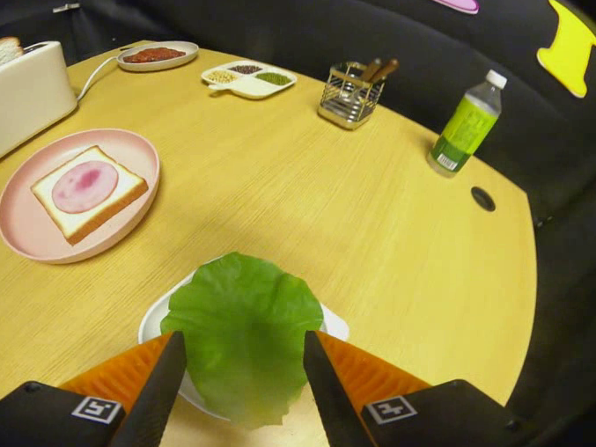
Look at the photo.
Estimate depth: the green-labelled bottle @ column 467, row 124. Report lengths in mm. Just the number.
342
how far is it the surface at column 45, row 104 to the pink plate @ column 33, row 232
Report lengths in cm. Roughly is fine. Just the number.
26
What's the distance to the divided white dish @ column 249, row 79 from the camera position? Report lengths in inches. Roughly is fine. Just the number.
19
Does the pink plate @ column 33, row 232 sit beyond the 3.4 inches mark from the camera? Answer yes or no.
yes
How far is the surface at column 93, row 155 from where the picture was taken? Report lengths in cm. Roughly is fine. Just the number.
26
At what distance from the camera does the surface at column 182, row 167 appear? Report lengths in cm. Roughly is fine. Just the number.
32
